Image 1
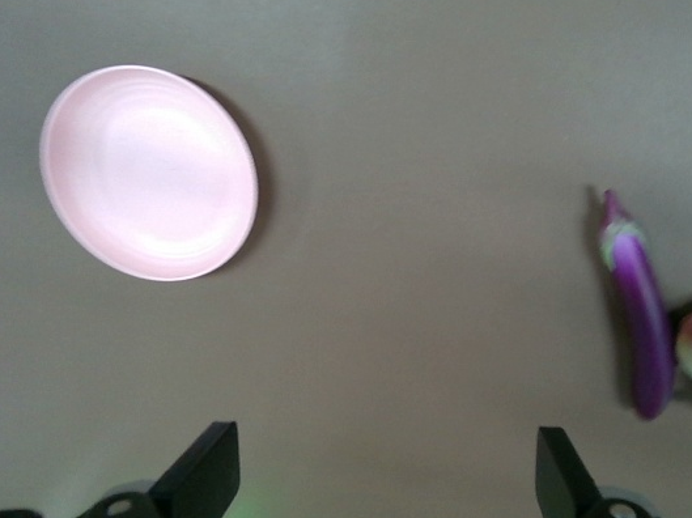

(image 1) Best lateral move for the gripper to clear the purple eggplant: left.
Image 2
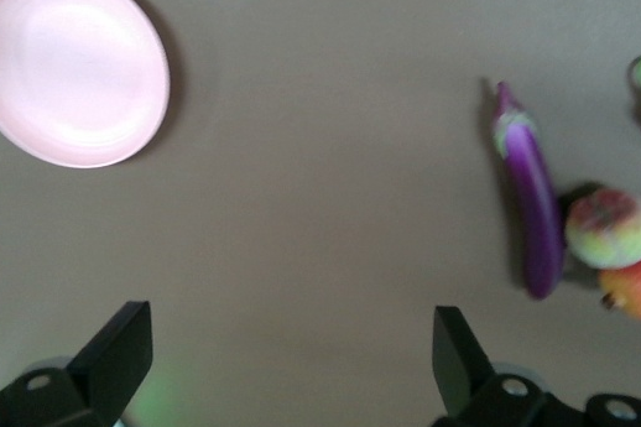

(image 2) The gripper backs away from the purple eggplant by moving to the left.
